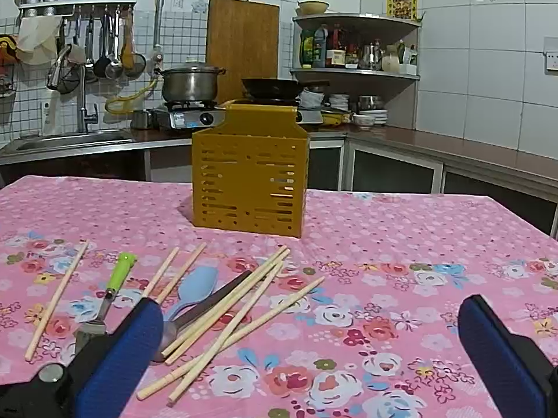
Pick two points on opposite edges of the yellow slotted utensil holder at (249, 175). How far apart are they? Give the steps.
True size ~ 15.1 cm
Edge pixels: (193, 164), (306, 173)
Size in pixels = sqrt((306 - 193)**2 + (173 - 164)**2) = 113 px
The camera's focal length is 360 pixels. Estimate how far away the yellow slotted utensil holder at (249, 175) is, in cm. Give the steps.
Depth = focal length * true size / size in pixels = 360 * 15.1 / 113 = 48.1 cm
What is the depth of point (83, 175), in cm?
111.6
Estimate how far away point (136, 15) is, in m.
1.461
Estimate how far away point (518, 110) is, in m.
1.472
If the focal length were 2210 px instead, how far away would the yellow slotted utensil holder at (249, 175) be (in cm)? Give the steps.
Depth = focal length * true size / size in pixels = 2210 * 15.1 / 113 = 295.3 cm
